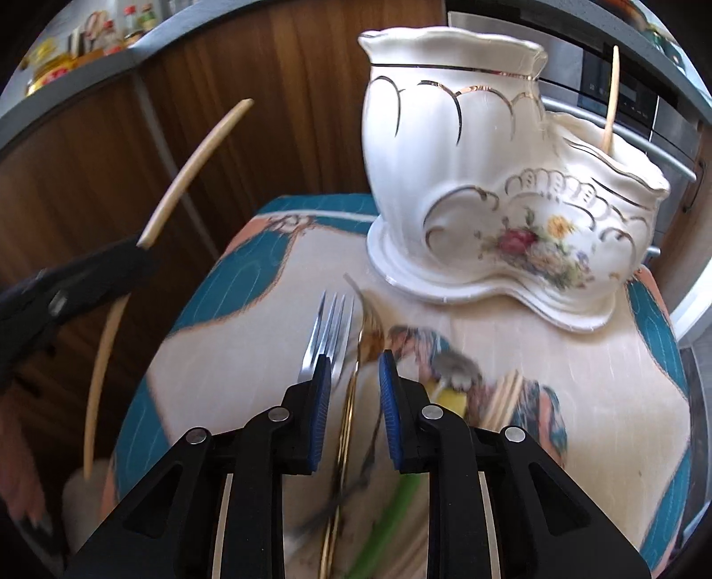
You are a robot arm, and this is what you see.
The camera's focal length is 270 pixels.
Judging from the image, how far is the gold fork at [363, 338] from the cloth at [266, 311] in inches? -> distance from the gold fork at [363, 338] to the cloth at [266, 311] is roughly 2.7 inches
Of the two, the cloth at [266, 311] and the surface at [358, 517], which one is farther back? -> Of the cloth at [266, 311] and the surface at [358, 517], the one sitting further away is the cloth at [266, 311].
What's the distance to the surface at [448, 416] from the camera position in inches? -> The depth of the surface at [448, 416] is 3.0 inches.
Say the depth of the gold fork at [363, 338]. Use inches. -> Seen from the camera, the gold fork at [363, 338] lies at a depth of 6.4 inches.
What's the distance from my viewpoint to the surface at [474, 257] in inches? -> The depth of the surface at [474, 257] is 5.1 inches.
